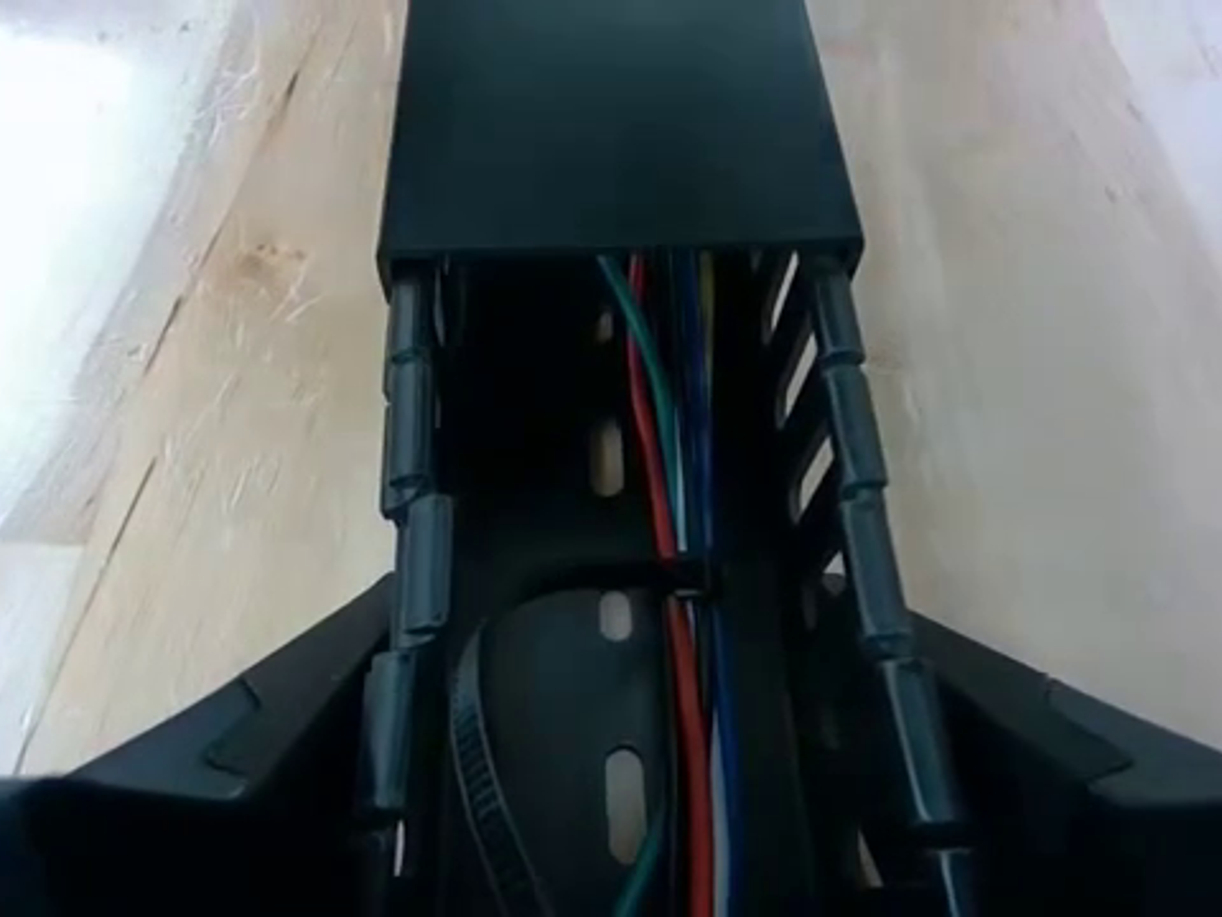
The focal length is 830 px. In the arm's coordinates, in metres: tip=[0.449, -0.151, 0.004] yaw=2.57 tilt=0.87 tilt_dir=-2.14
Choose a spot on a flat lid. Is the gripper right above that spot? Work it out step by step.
Flat lid: at (609, 128)
Going straight down, the gripper lands at: (616, 617)
Offset right in the picture ≈ -0.002 m
Offset up in the picture ≈ 0.043 m
Picture right, in the arm's axes = (cos(yaw), sin(yaw)) = (cos(2.57), sin(2.57)) = (-0.841, 0.541)
Picture up, in the arm's axes = (-sin(yaw), cos(yaw)) = (-0.541, -0.841)
Move = offset right · picture right + offset up · picture up = -0.002 · (-0.841, 0.541) + 0.043 · (-0.541, -0.841) = (-0.022, -0.037) m
Goal = tip + move = (0.449, -0.151) + (-0.022, -0.037) = (0.427, -0.188) m
Length of the move = √((-0.022)² + (-0.037)²) = 0.043 m
Lined up (within 0.02 m)? 0.043 ≥ 0.02, so no
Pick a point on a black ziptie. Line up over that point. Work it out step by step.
Black ziptie: at (668, 584)
Going straight down, the gripper lands at: (616, 617)
Offset right in the picture ≈ 0.007 m
Offset up in the picture ≈ 0.003 m
Picture right, in the arm's axes = (cos(yaw), sin(yaw)) = (cos(2.57), sin(2.57)) = (-0.841, 0.541)
Picture up, in the arm's axes = (-sin(yaw), cos(yaw)) = (-0.541, -0.841)
Move = offset right · picture right + offset up · picture up = 0.007 · (-0.841, 0.541) + 0.003 · (-0.541, -0.841) = (-0.008, 0.001) m
Goal = tip + move = (0.449, -0.151) + (-0.008, 0.001) = (0.441, -0.150) m
Length of the move = √((-0.008)² + 0.001²) = 0.008 m
Lined up before moving (within 0.02 m)? 0.008 < 0.02, so yes
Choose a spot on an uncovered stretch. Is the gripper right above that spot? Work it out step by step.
Uncovered stretch: at (556, 543)
Going straight down, the gripper lands at: (616, 617)
Offset right in the picture ≈ -0.008 m
Offset up in the picture ≈ 0.010 m
Picture right, in the arm's axes = (cos(yaw), sin(yaw)) = (cos(2.57), sin(2.57)) = (-0.841, 0.541)
Picture up, in the arm's axes = (-sin(yaw), cos(yaw)) = (-0.541, -0.841)
Move = offset right · picture right + offset up · picture up = -0.008 · (-0.841, 0.541) + 0.010 · (-0.541, -0.841) = (0.001, -0.013) m
Goal = tip + move = (0.449, -0.151) + (0.001, -0.013) = (0.450, -0.164) m
Length of the move = √(0.001² + (-0.013)²) = 0.013 m
Lined up (within 0.02 m)? 0.013 < 0.02, so yes
